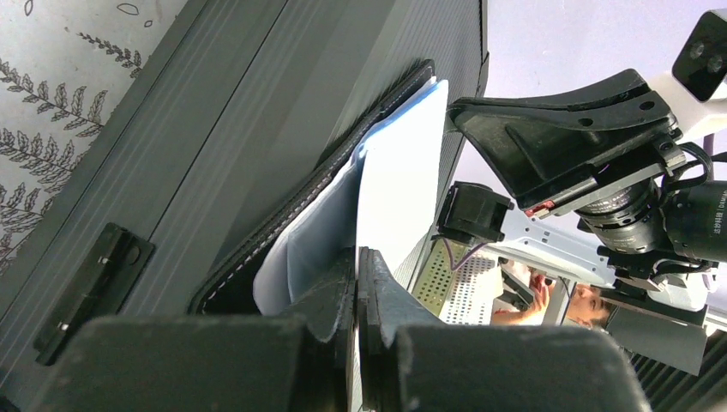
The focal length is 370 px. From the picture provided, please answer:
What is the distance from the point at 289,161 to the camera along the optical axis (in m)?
0.116

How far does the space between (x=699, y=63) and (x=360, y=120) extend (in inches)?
9.14

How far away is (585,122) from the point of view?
225 mm

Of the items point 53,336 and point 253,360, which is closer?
point 253,360

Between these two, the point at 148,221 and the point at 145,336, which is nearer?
the point at 145,336

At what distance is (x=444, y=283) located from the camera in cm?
93.4

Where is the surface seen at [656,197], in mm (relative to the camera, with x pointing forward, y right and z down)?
(264, 210, -9)

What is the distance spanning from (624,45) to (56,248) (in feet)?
2.652

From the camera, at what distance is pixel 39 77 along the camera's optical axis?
0.127 metres

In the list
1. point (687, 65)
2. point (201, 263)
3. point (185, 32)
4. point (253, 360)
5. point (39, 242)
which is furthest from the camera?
point (687, 65)

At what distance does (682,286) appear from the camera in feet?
1.172

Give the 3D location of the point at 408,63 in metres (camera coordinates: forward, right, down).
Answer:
(0.164, 0.019, -0.065)

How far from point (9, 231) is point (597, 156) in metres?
0.297

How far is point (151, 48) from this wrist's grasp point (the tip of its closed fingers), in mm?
128

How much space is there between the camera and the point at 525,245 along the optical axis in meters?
0.515

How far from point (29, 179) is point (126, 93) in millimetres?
46

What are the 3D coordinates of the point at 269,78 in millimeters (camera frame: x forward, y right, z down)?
(127, -33, -45)

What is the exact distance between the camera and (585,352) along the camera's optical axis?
32 mm

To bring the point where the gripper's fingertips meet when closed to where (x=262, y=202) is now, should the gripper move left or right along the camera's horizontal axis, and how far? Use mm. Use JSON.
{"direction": "left", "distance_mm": 29}

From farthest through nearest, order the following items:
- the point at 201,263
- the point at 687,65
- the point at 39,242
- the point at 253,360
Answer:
1. the point at 687,65
2. the point at 39,242
3. the point at 201,263
4. the point at 253,360

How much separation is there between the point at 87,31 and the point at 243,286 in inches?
4.55

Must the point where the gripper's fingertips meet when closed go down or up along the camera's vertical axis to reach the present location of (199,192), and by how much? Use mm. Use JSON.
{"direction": "up", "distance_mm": 24}

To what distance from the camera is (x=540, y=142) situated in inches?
9.47

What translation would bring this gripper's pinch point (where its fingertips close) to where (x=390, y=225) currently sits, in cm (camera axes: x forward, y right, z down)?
(2.7, 1.4, -1.1)

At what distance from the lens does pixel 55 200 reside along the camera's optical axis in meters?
0.133

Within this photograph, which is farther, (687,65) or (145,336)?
(687,65)

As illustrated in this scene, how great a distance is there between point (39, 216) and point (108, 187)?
3.6cm
